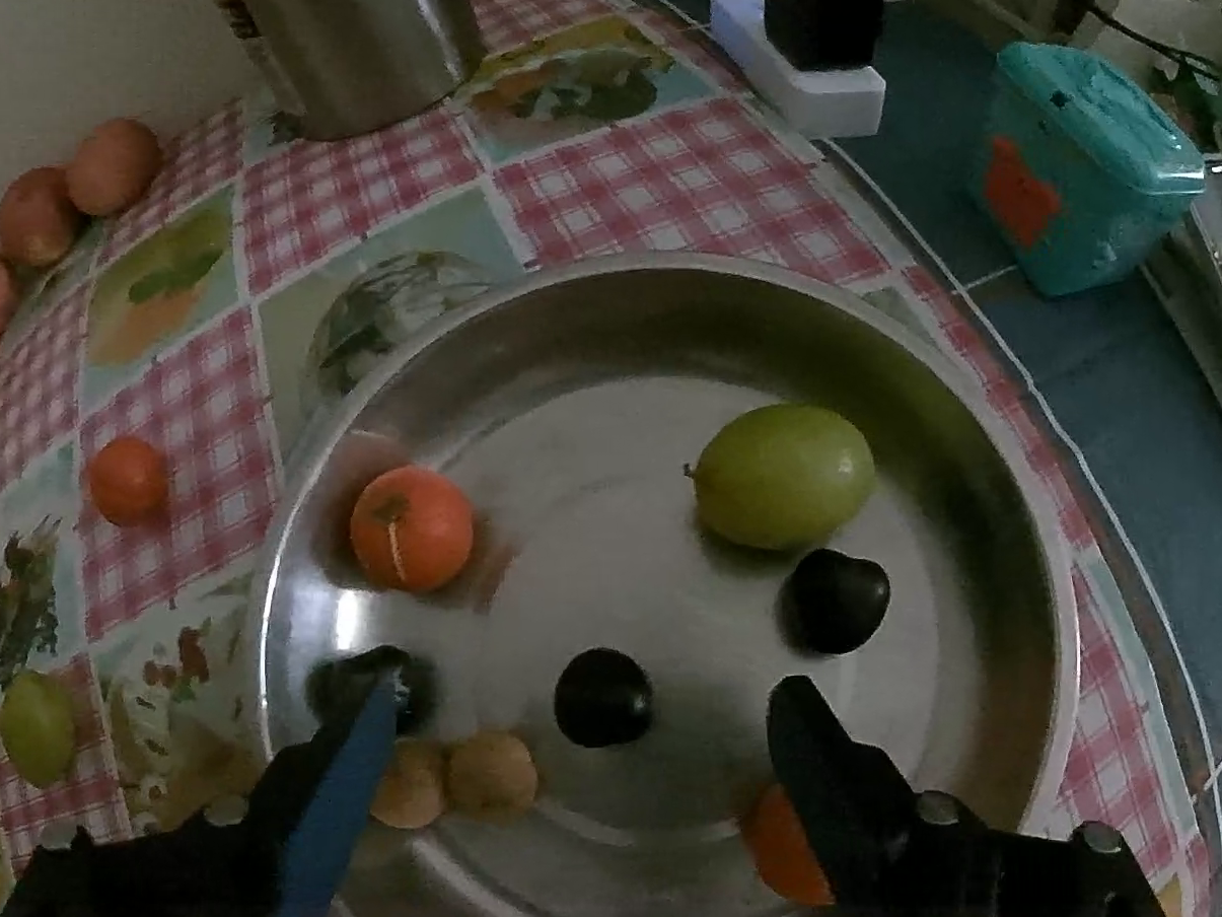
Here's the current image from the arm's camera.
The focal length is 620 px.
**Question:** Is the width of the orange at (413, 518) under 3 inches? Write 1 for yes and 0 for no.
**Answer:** 1

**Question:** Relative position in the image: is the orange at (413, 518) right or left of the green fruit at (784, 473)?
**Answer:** left

